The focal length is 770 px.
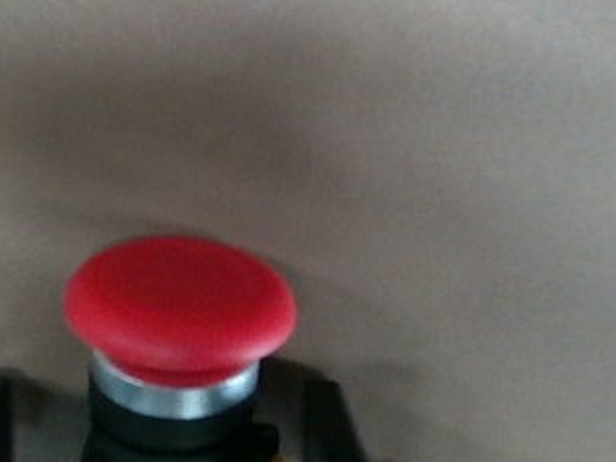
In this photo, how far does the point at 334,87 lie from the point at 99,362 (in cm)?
6.2

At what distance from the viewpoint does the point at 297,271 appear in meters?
0.15

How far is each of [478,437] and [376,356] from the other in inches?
1.07

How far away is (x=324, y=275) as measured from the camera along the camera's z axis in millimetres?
149

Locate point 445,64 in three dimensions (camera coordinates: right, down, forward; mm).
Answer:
(24, -30, 136)

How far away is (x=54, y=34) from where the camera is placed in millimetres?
129

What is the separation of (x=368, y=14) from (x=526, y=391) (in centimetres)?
8.0

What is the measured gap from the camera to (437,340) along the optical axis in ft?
0.51

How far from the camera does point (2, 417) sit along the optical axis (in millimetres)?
151

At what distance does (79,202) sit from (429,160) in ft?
0.21

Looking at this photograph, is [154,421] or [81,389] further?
[81,389]

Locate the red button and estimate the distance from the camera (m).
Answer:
(178, 305), 0.126 m

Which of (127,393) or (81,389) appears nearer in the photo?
(127,393)

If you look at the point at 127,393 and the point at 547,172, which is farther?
the point at 547,172

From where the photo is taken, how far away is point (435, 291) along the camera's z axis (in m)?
0.15

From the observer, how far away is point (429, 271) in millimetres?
149

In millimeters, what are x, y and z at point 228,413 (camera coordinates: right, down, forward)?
(-13, 30, 129)

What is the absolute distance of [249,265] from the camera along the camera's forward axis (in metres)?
0.14
